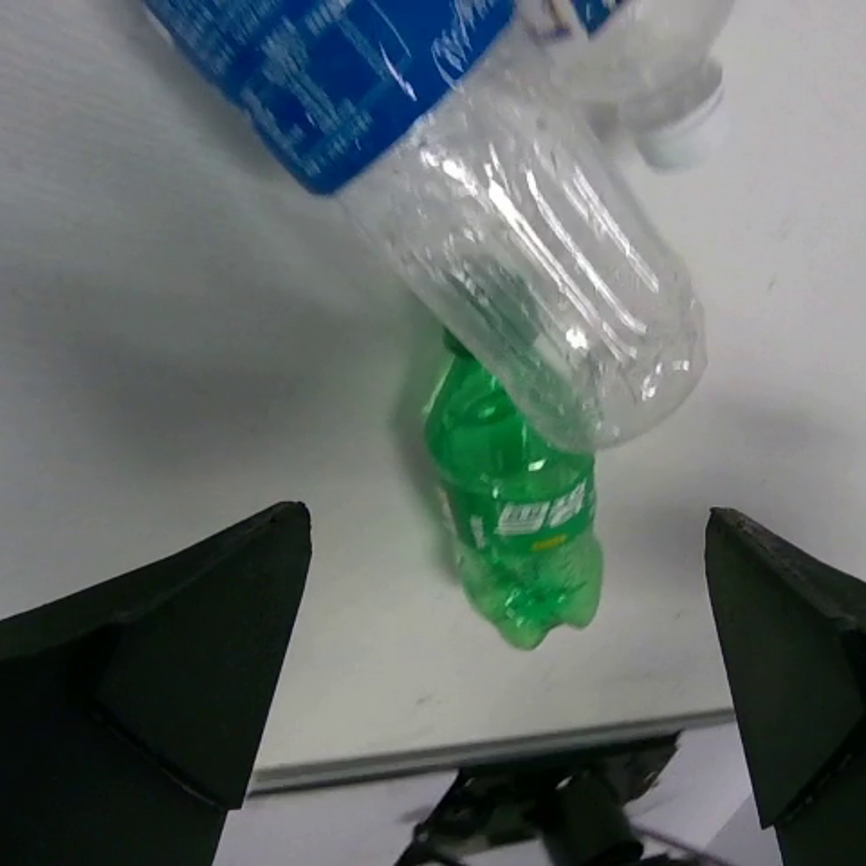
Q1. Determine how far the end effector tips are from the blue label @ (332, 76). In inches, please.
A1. Close to 3.7 inches.

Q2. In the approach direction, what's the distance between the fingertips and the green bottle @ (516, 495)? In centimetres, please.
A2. Something like 6.0 centimetres.

